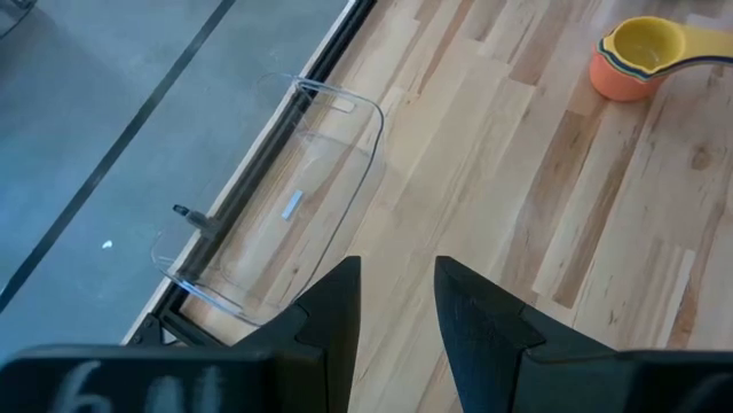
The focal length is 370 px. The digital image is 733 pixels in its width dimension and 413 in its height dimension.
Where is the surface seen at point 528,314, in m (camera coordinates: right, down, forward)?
(0.031, 0.020, 0.071)

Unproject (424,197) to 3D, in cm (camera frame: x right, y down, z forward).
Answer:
(6.8, -1.5, 45.9)

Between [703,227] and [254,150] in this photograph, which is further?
[254,150]

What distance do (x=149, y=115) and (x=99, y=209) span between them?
0.495 m

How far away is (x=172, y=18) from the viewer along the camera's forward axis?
1982 mm

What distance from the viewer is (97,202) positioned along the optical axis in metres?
1.643

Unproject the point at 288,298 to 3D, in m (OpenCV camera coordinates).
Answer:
(-0.097, 0.107, 0.447)

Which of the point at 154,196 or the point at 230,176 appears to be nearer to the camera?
the point at 230,176

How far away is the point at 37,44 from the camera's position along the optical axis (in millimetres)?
2099

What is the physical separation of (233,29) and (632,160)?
6.400 ft

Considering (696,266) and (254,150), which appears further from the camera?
(254,150)

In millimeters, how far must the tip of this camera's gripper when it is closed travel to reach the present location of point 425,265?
330

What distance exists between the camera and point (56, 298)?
1.510 m

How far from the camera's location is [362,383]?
1.317 feet

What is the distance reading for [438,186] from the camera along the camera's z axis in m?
0.461

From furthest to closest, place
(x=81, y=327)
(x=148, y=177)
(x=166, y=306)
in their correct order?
(x=148, y=177)
(x=81, y=327)
(x=166, y=306)

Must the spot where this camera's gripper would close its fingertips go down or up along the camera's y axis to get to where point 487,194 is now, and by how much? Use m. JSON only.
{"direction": "up", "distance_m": 0.038}

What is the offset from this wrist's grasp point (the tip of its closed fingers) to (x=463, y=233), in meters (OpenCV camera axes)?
(0.101, 0.009, 0.327)

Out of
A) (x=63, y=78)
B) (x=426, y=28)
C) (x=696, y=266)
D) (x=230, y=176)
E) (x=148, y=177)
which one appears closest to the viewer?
(x=696, y=266)

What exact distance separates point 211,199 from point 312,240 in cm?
15.3

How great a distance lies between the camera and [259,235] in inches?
18.92

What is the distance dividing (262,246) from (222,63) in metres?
1.632

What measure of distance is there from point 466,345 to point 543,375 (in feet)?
0.097

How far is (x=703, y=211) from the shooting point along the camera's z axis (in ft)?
1.302

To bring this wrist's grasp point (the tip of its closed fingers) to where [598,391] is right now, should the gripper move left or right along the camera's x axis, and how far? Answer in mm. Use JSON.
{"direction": "right", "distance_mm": 16}

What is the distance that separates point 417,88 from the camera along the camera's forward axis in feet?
1.684

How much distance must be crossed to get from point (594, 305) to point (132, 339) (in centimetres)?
52.6
